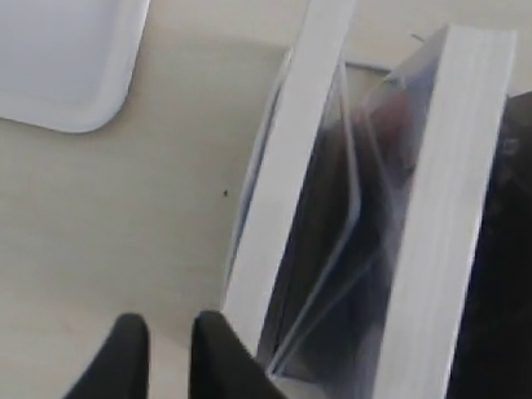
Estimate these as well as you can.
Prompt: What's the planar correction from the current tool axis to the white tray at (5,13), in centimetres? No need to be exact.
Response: 10 left, then 4 up

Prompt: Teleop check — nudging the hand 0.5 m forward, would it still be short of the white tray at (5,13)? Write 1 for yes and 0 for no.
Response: 0

